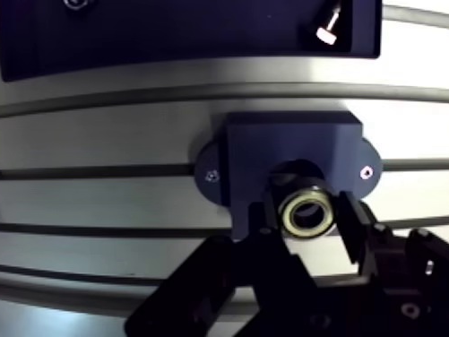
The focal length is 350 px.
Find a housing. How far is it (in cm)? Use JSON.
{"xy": [259, 152], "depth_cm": 18.7}
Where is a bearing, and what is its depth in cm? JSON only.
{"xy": [306, 214], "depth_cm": 18.1}
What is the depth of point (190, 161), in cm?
21.5
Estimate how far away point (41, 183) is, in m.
0.222
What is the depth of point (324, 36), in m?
0.161
